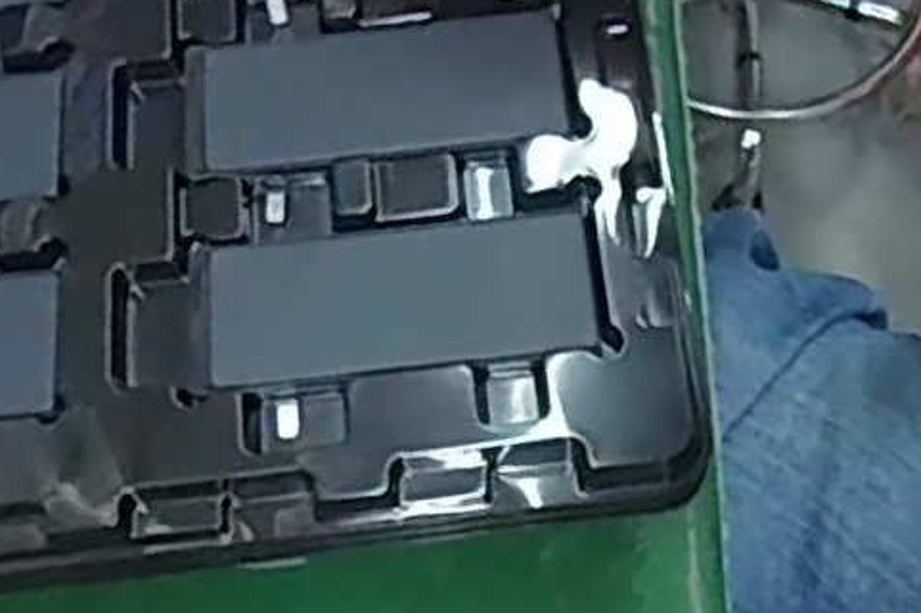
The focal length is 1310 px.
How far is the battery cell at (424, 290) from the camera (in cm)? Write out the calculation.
Edge pixels: (205, 327), (596, 283)
Real size ≈ 9.4 cm
Size in the image = √((596 - 205)² + (327 - 283)²) = 393 px
Depth = focal length × real size / size in the image = 1310 × 9.4 / 393 = 31.3 cm
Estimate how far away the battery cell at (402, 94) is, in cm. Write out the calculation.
Edge pixels: (193, 117), (566, 78)
Real size ≈ 9.6 cm
Size in the image = √((566 - 193)² + (117 - 78)²) = 375 px
Depth = focal length × real size / size in the image = 1310 × 9.6 / 375 = 33.5 cm
